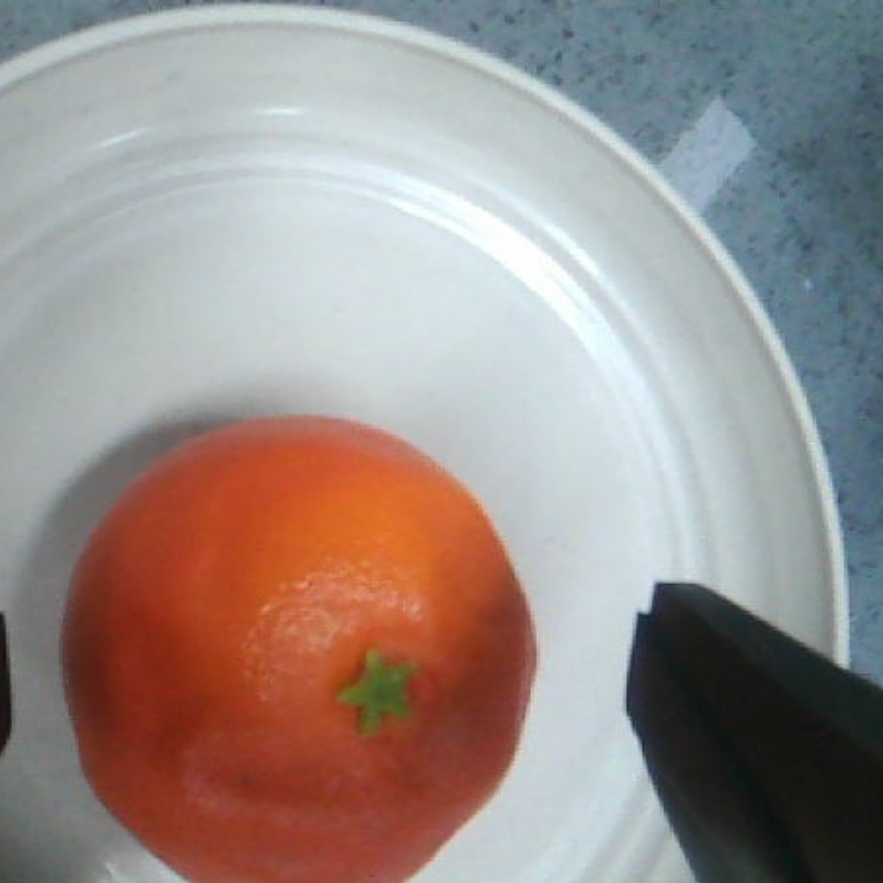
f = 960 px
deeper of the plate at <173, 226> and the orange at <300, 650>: The plate.
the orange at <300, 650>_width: 66 millimetres.
